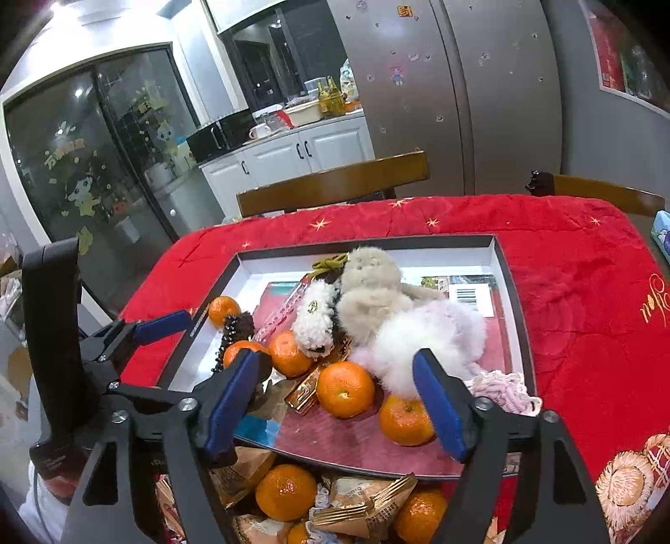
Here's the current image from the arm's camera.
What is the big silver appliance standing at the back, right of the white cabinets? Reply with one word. Refrigerator
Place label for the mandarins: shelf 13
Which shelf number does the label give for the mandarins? The label says the mandarins go on shelf 13.
Range to point [129, 247]? 128.6 cm.
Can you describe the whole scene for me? A table with a red cloth stands in a kitchen, holding a shallow tray filled with fruit, fluffy items and wrapped sweets. More fruit and sweets lie in front of the tray, and a pair of black gripper jaws with blue pads reaches in from the near side. Behind the table are wooden chairs, white cabinets, a large silver appliance and dark glass doors.
Which is nearest the camera out of point [280, 357] and point [137, 176]? Point [280, 357].
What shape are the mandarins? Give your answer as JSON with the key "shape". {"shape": "round"}
Is the distance from the camera to point [143, 157] greater than the distance to the shallow white-lined box tray at [498, 260]? Yes or no? Yes.
Which is farther away in this picture, point [444, 456] or point [262, 191]? Point [262, 191].
